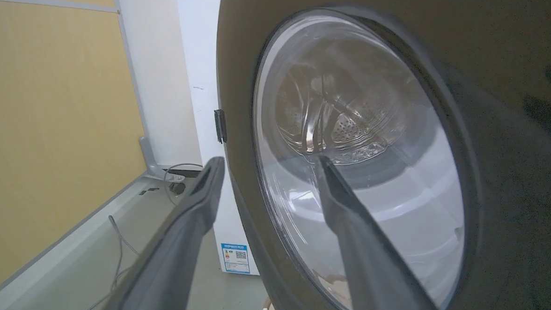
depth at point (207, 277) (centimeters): 66.8
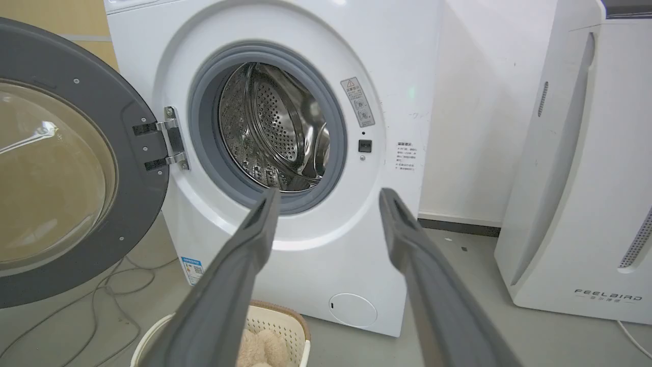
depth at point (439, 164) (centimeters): 89.7
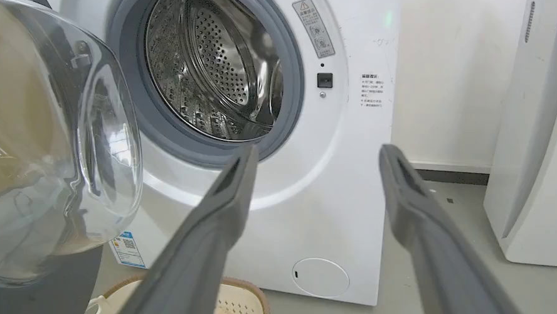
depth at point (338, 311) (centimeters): 64.8
